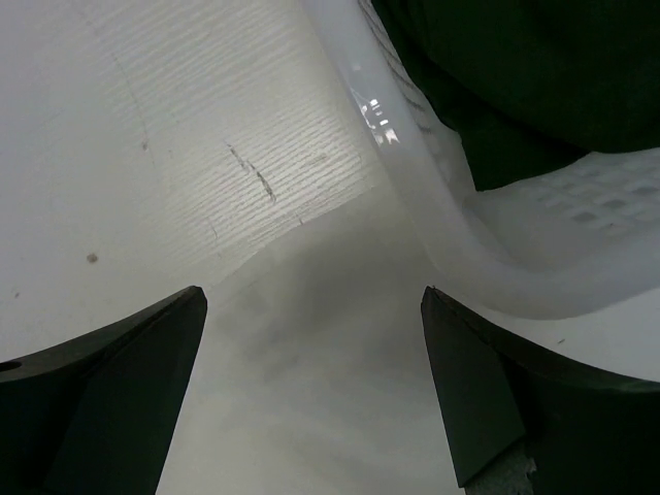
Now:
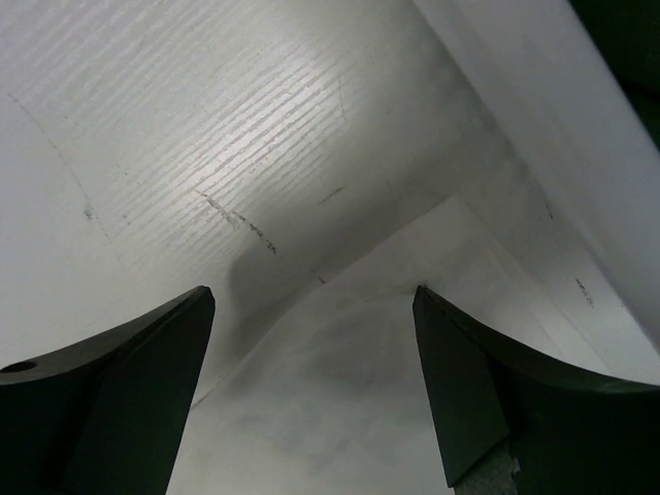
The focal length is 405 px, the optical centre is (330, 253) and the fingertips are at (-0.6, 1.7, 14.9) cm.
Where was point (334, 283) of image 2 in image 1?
[312, 226]
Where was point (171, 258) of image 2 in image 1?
[196, 187]
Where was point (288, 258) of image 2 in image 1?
[280, 202]
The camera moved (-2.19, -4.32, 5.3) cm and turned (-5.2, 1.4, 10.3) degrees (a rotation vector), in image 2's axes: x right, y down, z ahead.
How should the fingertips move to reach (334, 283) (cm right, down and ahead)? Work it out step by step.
Same point in image 1: (312, 226)
Lens distortion: small
Without the rotation = (312, 226) rotated by (5.2, -1.4, -10.3) degrees = (294, 193)
Disparity in y = 193 − 283 = -90 px
Pixels from centre = 193 − 253 = -60 px
Depth = (focal length × move down − pixels from centre × move ahead) / disparity = (405 × (-4.32) − (-60) × 5.3) / (-90) = (-1749.6 − (-318)) / (-90) = -1431.6 / (-90) = 15.9 cm
Right of the camera = (x − centre x) × depth / focal length = (334 − 330) × 15.9 / 405 = 0.2 cm
Down from the camera = (y − centre y) × depth / focal length = (283 − 253) × 15.9 / 405 = 1.2 cm
Offset = (right, down, depth) − fingertips = (0.2, 1.2, 15.9) − (-0.6, 1.7, 14.9) = (0.8, -0.5, 1.0) cm
Between the fingers? maybe
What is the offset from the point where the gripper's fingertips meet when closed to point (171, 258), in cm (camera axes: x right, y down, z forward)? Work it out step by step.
Same point in image 1: (196, 187)
Lens distortion: small
Without the rotation = (196, 187) rotated by (5.2, -1.4, -10.3) degrees = (169, 175)
Disparity in y = 175 − 258 = -83 px
Pixels from centre = 175 − 253 = -78 px
Depth = (focal length × move down − pixels from centre × move ahead) / disparity = (405 × (-4.32) − (-78) × 5.3) / (-83) = (-1749.6 − (-413.4)) / (-83) = -1336.2 / (-83) = 16.1 cm
Right of the camera = (x − centre x) × depth / focal length = (171 − 330) × 16.1 / 405 = -6.3 cm
Down from the camera = (y − centre y) × depth / focal length = (258 − 253) × 16.1 / 405 = 0.2 cm
Offset = (right, down, depth) − fingertips = (-6.3, 0.2, 16.1) − (-0.6, 1.7, 14.9) = (-5.7, -1.5, 1.2) cm
Between the fingers? no
